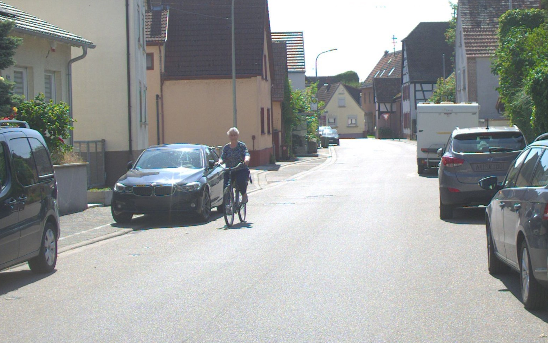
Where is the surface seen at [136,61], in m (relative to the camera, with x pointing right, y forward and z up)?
(-4.49, 39.19, 3.56)

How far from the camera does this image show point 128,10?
39.1m

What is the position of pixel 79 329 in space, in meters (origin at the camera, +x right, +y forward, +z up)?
(-1.60, 9.93, -1.29)

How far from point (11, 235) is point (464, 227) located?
30.4 feet

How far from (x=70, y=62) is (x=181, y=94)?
25.7m

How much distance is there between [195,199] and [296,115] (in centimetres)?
4829

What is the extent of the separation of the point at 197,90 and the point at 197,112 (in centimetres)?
102

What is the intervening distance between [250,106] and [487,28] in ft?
73.5

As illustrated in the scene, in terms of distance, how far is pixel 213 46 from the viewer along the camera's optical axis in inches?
2341

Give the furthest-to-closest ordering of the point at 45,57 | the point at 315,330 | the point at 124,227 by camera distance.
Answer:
1. the point at 45,57
2. the point at 124,227
3. the point at 315,330

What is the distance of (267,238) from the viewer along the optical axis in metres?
18.8

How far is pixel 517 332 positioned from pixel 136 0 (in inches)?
1227

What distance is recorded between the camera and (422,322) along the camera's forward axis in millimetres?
9952

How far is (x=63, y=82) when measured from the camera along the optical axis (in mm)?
33019

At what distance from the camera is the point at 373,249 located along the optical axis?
1626cm

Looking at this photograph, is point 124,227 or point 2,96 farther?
point 124,227

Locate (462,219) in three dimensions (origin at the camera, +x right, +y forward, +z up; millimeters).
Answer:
(3362, 21511, -855)

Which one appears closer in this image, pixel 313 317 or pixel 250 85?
pixel 313 317

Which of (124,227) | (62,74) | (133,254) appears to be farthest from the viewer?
(62,74)

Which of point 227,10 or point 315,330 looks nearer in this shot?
point 315,330

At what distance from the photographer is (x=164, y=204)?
73.8 feet

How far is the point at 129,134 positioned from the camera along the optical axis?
39.3 m

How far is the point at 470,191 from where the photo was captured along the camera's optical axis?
68.5ft
